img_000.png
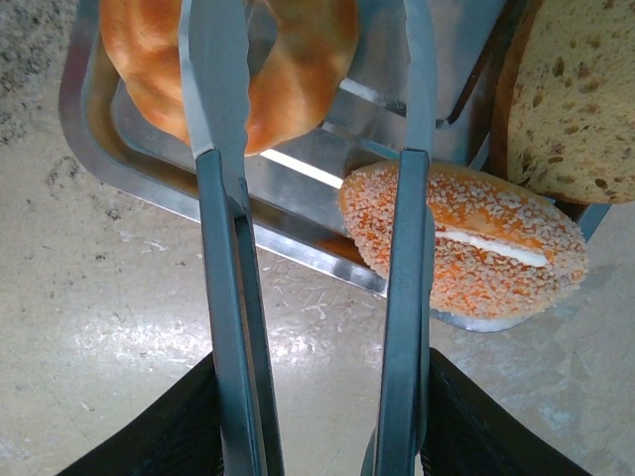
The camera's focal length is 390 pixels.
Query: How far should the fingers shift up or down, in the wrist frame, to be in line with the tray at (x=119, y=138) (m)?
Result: Shift 0.028 metres up to line up.
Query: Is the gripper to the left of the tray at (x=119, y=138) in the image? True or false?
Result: false
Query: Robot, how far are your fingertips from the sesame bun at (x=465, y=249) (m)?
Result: About 0.080 metres from the sesame bun at (x=465, y=249).
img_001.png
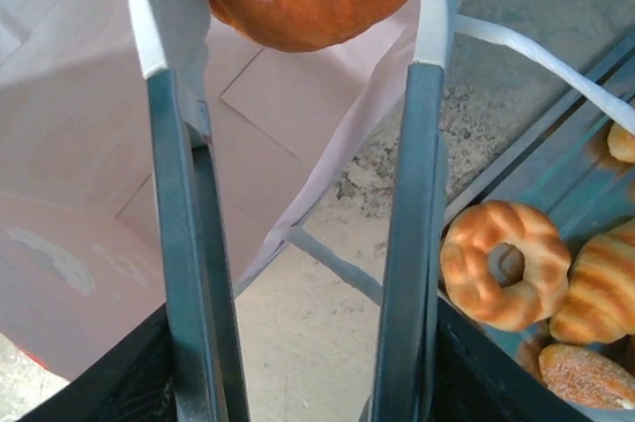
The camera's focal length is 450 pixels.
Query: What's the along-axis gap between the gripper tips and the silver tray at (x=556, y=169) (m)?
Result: 0.289 metres forward.
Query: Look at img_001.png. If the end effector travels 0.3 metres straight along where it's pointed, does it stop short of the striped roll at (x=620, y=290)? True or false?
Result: false
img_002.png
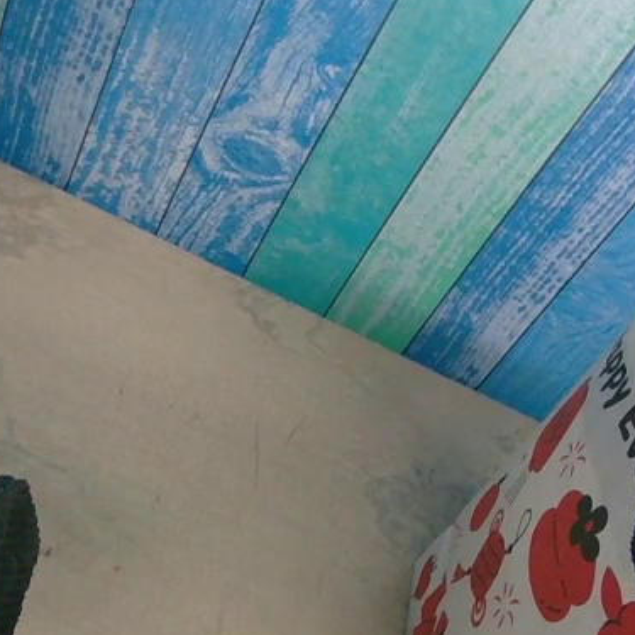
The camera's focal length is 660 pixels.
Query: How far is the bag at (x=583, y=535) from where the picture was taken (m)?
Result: Roughly 0.292 metres.
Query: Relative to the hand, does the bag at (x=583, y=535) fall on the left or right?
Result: right
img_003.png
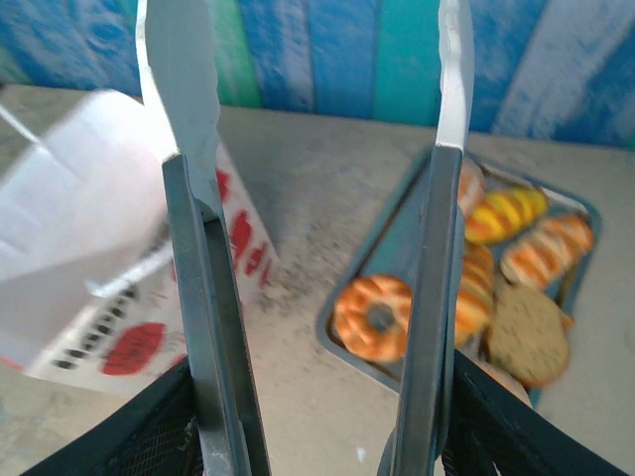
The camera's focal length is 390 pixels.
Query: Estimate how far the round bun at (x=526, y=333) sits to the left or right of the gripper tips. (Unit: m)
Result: Around 0.231 metres right.
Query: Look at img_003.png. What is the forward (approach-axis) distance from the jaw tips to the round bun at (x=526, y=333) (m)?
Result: 0.269 metres in the pointing direction.
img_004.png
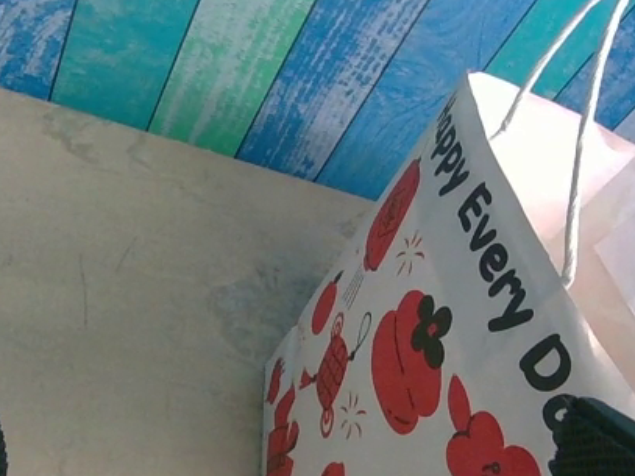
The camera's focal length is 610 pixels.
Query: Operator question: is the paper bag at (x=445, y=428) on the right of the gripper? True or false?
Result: true
